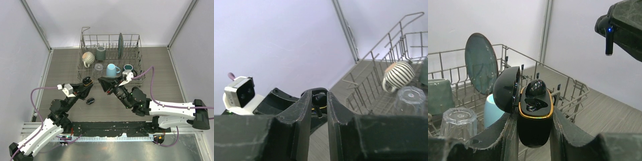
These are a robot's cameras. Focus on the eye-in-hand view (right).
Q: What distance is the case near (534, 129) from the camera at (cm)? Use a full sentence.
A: The camera sees the case near (534, 129) at a depth of 10.9 cm.
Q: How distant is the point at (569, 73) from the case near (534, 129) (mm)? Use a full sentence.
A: Going straight from the case near (534, 129) to the point at (569, 73) covers 871 mm.
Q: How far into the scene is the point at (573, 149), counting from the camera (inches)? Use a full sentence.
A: From where the picture was taken, the point at (573, 149) is about 1.7 in away.
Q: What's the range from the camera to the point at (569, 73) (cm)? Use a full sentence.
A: Along the camera's viewing axis, the point at (569, 73) is 95.6 cm out.
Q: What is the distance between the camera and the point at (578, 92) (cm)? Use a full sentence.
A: Measured from the camera, the point at (578, 92) is 78.5 cm away.
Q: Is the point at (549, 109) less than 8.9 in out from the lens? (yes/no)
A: Yes.
